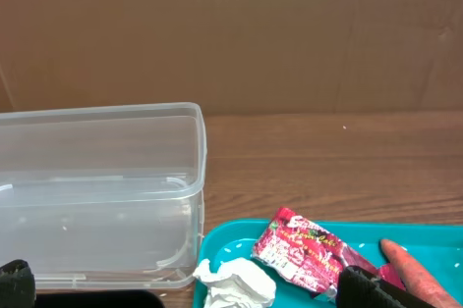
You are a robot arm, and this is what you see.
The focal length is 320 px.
Estimate the distance from the fingertips to the crinkled red snack wrapper located at <298, 247>.
[A] 42.7 cm [B] 22.6 cm
B
Estimate the distance from the fingertips to the white tissue located at <241, 286>.
[A] 11.7 cm [B] 16.7 cm
B
Estimate the distance from the fingertips to the tray located at <451, 248>.
[A] 21.8 cm [B] 33.1 cm
B
